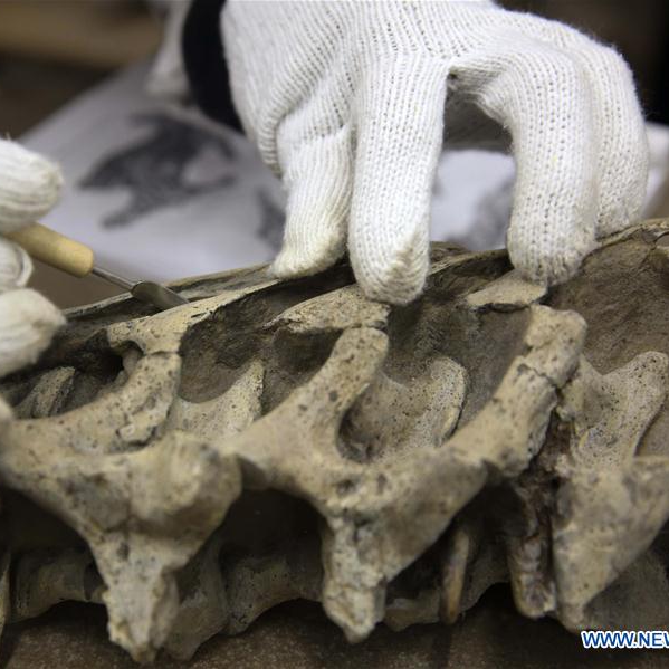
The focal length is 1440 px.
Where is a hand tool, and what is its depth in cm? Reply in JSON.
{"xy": [84, 264], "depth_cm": 43.3}
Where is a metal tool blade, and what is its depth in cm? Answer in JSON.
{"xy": [144, 290], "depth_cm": 45.6}
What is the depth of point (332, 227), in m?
0.461
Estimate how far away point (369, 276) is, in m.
0.438
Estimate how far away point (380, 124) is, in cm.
45.6
